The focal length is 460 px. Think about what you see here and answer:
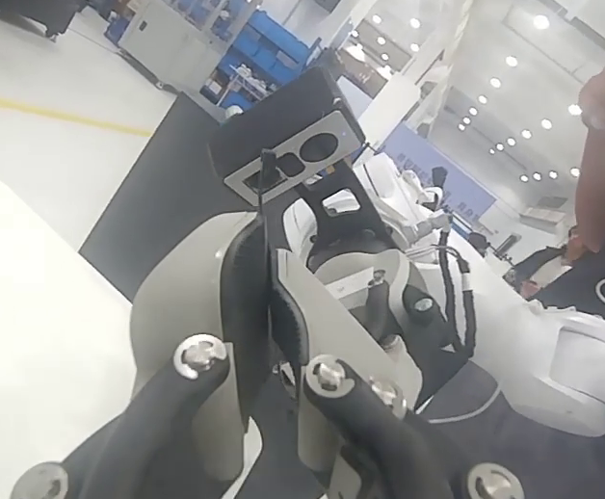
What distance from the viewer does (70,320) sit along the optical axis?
1.810ft

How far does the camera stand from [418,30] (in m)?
6.375

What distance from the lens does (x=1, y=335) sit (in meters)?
0.463

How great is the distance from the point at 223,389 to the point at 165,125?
885 mm

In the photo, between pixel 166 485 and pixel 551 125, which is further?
pixel 551 125

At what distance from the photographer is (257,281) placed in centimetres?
12.1

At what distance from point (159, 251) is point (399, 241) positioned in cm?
71.9

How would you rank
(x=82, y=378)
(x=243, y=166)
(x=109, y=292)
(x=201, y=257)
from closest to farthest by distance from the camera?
(x=201, y=257) < (x=243, y=166) < (x=82, y=378) < (x=109, y=292)

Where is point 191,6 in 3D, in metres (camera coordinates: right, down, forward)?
(-1.269, -2.778, 5.199)

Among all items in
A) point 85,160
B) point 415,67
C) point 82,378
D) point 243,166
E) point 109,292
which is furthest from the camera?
point 415,67

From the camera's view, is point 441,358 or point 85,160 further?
point 85,160

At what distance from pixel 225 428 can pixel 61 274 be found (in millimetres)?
609

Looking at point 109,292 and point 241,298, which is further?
point 109,292

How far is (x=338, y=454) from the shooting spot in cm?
8.4

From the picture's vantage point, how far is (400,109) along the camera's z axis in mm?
6327

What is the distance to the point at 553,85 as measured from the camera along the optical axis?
6.330 m

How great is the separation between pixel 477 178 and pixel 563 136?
1.221 m

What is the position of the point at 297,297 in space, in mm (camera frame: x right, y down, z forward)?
(-1, 12, 112)

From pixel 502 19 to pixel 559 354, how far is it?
282.09 inches

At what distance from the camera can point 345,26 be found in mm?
5603

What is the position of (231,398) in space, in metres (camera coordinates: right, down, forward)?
(-0.014, 0.030, 0.091)

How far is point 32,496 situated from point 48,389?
17.94 inches

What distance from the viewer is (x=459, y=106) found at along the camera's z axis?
6761 millimetres
